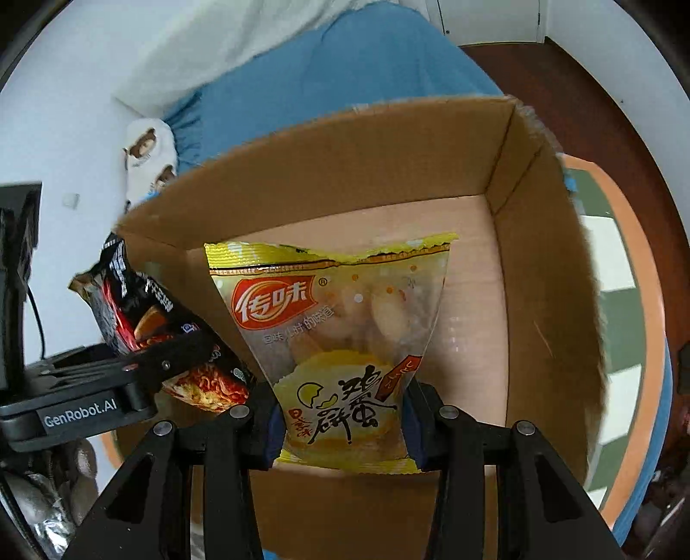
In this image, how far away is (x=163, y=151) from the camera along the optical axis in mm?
865

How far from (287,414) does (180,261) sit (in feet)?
0.777

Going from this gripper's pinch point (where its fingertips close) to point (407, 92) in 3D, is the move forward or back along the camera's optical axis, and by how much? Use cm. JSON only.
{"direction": "forward", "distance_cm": 43.0}

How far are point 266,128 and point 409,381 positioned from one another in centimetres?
89.6

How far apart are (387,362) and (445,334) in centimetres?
11.5

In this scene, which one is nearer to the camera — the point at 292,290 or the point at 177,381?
the point at 292,290

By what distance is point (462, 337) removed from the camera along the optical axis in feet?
0.592

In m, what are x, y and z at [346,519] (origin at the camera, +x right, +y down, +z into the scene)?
(0.003, 0.180, 0.153)

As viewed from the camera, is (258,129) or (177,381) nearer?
(177,381)

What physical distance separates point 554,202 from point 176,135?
1428mm

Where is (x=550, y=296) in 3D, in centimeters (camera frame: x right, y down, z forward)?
(12.0, 0.3, 11.9)

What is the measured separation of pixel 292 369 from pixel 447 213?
164 millimetres

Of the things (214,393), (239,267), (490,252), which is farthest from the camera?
(490,252)

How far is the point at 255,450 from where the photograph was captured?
0.063 meters

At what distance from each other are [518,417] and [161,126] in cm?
153.3

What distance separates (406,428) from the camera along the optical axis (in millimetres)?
82

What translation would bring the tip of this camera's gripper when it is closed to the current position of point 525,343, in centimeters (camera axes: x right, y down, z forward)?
(12.6, -0.1, 2.2)

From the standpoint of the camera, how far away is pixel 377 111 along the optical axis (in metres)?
0.099

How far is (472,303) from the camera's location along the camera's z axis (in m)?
0.180

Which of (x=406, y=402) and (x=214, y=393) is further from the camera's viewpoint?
(x=214, y=393)

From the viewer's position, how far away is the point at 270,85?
76.0 centimetres

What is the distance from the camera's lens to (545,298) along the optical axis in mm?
125

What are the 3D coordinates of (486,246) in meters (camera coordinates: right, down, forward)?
(0.109, -0.034, 0.179)

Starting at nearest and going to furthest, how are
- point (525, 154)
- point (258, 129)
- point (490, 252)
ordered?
point (525, 154), point (490, 252), point (258, 129)

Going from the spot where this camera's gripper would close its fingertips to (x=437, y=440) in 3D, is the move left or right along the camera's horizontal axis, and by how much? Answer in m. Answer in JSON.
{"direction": "right", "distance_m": 0.026}

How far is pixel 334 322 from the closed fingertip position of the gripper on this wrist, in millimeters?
52

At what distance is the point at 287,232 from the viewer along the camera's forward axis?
0.221 m
